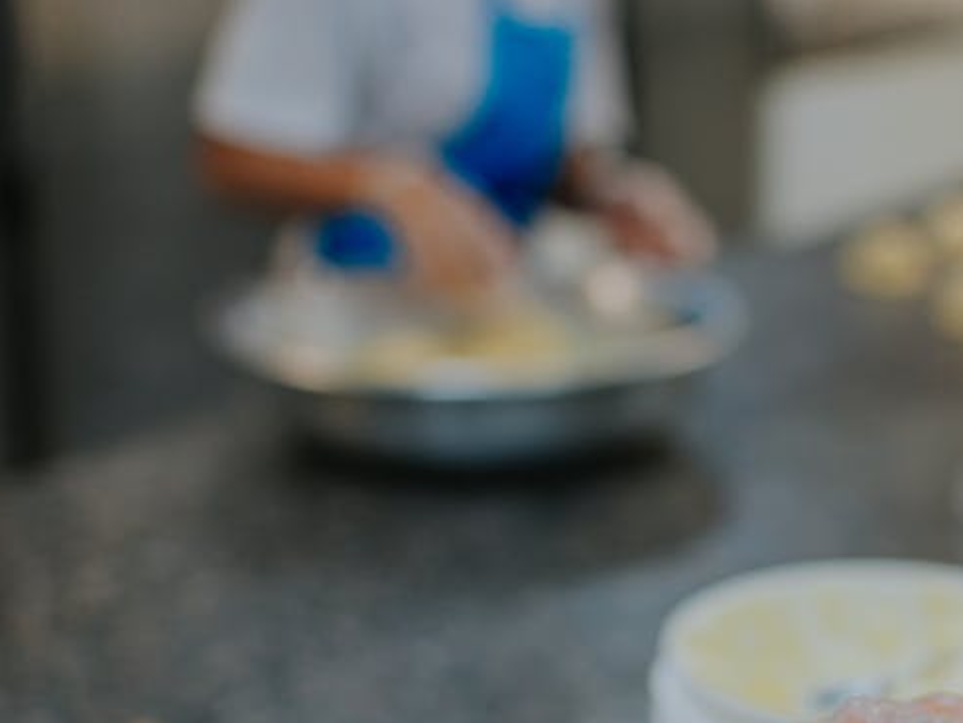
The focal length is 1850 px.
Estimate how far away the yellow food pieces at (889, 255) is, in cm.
331.2
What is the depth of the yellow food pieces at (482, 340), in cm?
226.4
